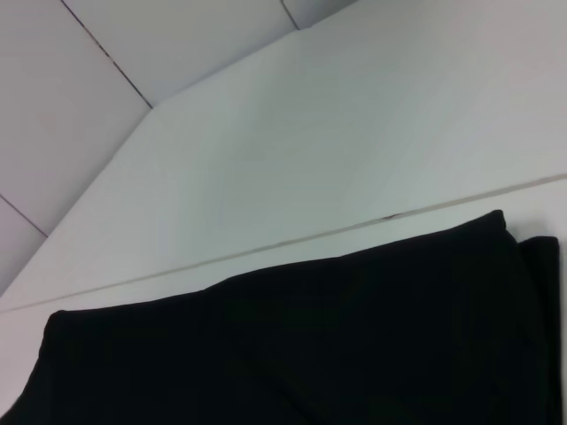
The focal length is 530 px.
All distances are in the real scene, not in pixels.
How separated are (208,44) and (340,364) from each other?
0.873 meters

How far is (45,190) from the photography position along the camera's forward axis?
99.7 cm

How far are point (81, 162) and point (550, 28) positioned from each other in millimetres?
856

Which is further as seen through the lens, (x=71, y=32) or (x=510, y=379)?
(x=71, y=32)

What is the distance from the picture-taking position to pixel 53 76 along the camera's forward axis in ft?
3.408

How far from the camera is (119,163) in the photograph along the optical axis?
41.37 inches

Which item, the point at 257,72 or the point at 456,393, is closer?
the point at 456,393

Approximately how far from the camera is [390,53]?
698mm

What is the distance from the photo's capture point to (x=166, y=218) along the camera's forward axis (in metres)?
0.716

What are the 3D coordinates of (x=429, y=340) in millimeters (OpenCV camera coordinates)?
(86, 76, 328)

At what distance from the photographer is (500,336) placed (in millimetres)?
304

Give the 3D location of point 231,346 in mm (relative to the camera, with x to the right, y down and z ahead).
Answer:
(-46, 106, 433)

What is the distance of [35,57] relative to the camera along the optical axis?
3.331ft

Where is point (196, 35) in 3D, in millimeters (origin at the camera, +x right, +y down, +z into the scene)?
(-183, -356, 1073)

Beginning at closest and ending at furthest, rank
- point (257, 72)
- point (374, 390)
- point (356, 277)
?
point (374, 390) → point (356, 277) → point (257, 72)

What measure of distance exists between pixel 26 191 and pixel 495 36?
0.806 metres

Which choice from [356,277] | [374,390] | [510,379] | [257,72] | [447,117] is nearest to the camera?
[510,379]

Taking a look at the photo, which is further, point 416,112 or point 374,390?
point 416,112

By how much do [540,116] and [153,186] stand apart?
1.895ft

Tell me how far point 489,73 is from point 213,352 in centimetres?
36.8

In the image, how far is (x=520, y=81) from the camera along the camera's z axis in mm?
487

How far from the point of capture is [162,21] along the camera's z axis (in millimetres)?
1067

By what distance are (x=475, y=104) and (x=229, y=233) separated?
0.919 feet
